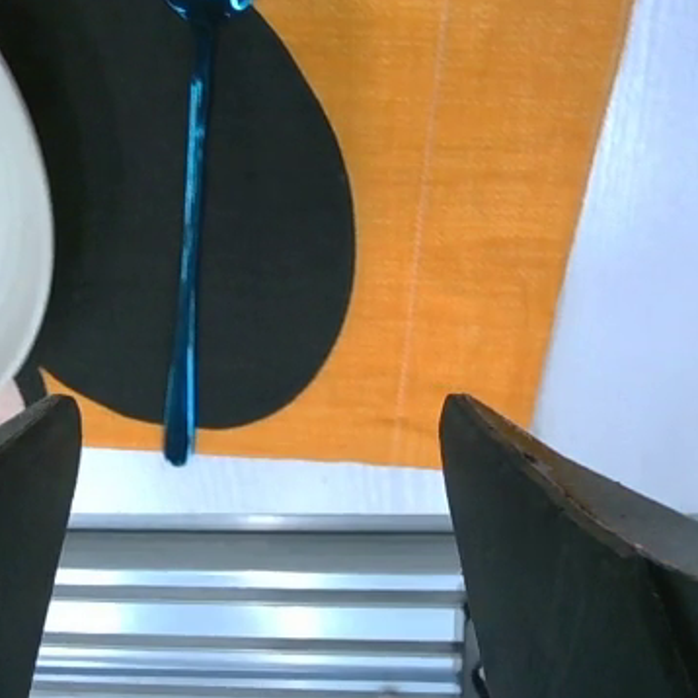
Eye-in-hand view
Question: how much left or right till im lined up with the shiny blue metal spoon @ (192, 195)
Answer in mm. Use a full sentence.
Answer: The left/right displacement of the shiny blue metal spoon @ (192, 195) relative to the tool tip is 22 mm left.

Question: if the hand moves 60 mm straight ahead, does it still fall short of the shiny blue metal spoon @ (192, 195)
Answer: Yes.

